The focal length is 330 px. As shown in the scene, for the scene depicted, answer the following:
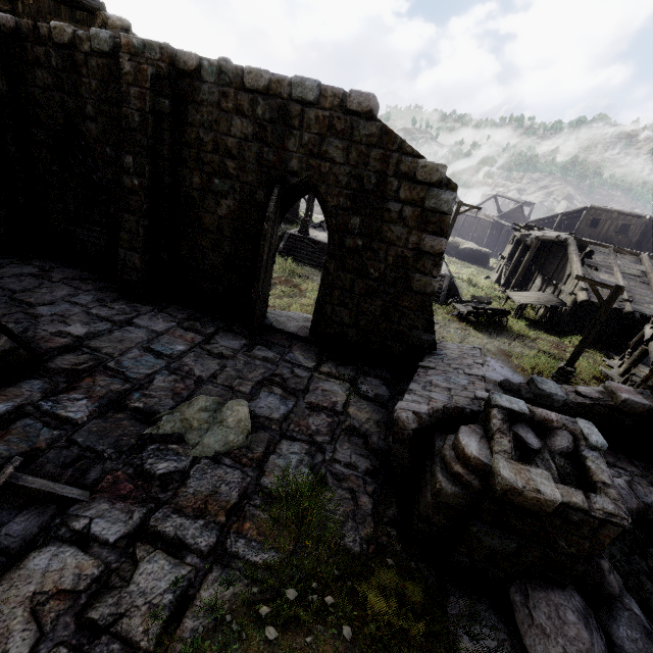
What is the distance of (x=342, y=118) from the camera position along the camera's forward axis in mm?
7070

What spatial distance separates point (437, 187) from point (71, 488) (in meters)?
8.16

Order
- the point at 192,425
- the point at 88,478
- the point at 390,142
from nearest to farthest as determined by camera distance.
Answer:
the point at 88,478, the point at 192,425, the point at 390,142

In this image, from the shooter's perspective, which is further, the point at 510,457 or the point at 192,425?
the point at 192,425

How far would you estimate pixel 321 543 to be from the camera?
415 cm

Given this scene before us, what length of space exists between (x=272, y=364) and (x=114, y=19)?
14.9 metres

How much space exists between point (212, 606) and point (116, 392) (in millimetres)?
3954

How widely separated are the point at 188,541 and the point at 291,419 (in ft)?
8.61

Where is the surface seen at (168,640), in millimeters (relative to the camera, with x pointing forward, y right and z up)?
(3195, -1543, -3070)

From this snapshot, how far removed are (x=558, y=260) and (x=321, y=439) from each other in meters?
26.4

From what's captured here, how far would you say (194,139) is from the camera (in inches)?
316

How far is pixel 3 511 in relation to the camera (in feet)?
12.6

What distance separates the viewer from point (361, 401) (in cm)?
731

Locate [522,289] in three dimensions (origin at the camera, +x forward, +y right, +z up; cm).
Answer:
(2934, 1765, 335)

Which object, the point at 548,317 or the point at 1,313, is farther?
the point at 548,317

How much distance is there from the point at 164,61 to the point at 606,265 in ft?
89.2

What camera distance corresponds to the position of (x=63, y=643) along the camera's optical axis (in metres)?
3.03

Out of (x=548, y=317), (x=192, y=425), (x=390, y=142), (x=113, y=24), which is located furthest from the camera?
(x=548, y=317)

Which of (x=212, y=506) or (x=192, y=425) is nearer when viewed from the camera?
(x=212, y=506)

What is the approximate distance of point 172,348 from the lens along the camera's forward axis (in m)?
7.46

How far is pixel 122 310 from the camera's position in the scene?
842cm

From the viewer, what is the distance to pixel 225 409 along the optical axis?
18.2 feet

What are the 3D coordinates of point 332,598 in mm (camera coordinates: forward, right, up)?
(3641, 63, -3032)
